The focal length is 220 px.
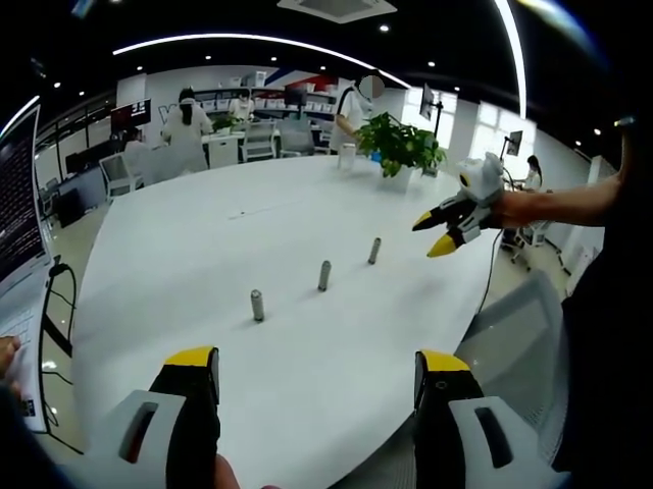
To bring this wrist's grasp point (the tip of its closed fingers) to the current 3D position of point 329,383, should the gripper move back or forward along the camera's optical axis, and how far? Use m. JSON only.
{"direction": "forward", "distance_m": 0.117}

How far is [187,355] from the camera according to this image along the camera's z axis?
84 mm

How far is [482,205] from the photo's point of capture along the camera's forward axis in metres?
0.268

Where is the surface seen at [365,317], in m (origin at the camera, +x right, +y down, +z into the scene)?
(0.070, 0.099, 0.324)

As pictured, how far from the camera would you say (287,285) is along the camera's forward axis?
36.4 cm

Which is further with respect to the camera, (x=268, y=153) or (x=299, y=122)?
(x=268, y=153)

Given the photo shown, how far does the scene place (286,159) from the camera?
3.887 ft

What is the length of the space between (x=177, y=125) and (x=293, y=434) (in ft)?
8.641

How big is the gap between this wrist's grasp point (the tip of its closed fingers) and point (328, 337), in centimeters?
18.3

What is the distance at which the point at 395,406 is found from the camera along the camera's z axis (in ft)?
0.676

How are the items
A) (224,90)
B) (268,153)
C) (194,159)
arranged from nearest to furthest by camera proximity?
(194,159) → (268,153) → (224,90)

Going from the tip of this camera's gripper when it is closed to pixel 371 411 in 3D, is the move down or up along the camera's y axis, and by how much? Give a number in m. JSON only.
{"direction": "down", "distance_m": 0.129}

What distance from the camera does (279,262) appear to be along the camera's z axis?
41.3 centimetres

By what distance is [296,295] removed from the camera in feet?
1.142

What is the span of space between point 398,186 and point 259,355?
0.857m

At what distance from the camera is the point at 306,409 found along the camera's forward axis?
202 mm

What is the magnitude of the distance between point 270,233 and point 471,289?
0.485 m

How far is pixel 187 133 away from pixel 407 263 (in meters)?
2.486

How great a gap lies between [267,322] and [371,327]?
0.156 meters

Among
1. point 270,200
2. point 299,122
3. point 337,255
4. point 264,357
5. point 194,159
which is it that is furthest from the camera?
point 299,122

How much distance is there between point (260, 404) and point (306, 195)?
638mm

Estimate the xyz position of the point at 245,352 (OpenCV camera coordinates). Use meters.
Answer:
(-0.100, 0.131, 0.253)

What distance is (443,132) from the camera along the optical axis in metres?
4.262

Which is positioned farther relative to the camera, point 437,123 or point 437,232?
point 437,123

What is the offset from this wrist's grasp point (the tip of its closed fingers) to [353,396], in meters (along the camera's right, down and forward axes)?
(0.036, 0.115, 0.103)

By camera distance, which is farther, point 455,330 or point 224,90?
point 224,90

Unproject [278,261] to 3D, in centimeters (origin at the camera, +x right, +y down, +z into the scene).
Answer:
(-8.4, 1.4, 41.5)
